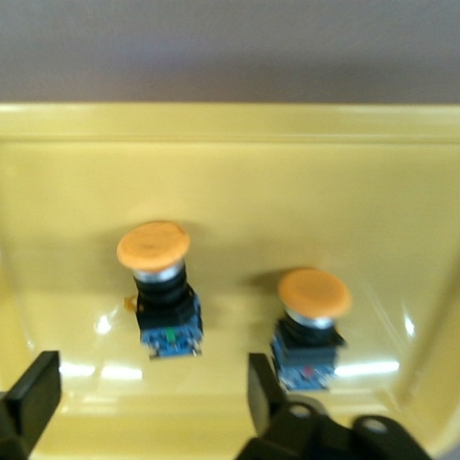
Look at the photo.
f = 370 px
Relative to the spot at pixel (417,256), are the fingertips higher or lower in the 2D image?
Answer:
lower
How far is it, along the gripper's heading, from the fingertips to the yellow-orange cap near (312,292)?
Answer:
51 mm
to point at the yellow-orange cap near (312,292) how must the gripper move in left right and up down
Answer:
86 mm to the right, 19 mm up
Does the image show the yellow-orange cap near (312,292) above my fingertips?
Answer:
yes
